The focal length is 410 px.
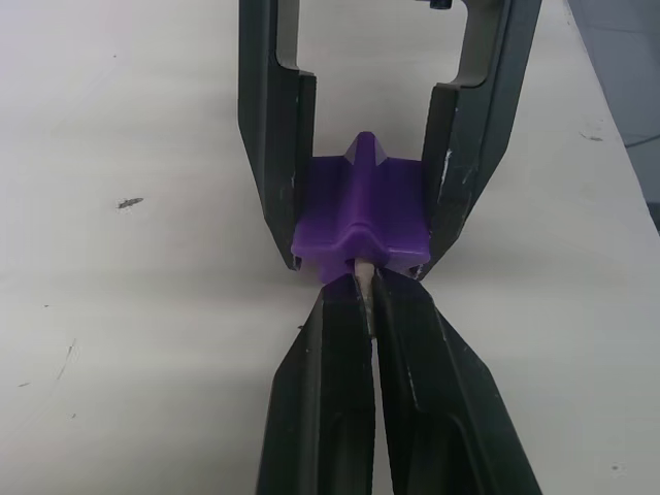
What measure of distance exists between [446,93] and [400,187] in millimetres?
24

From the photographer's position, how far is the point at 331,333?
6.7cm

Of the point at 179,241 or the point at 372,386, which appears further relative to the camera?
the point at 179,241

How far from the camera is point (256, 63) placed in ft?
0.255

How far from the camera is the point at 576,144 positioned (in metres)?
0.132

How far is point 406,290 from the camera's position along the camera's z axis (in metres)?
0.080

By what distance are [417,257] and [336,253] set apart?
0.017 m

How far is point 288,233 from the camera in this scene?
0.302 feet

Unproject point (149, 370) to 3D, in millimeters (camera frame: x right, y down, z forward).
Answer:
(-44, 30, 97)

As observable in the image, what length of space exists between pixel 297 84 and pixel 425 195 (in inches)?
1.44

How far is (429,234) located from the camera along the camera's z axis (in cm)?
9.2

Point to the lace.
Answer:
(365, 274)

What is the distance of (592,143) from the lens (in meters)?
0.133

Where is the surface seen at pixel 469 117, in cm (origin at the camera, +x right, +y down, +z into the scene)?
(2.7, -2.5, 7.8)

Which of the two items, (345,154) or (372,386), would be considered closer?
(372,386)

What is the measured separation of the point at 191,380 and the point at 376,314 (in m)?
0.048

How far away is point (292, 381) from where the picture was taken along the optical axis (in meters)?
0.063
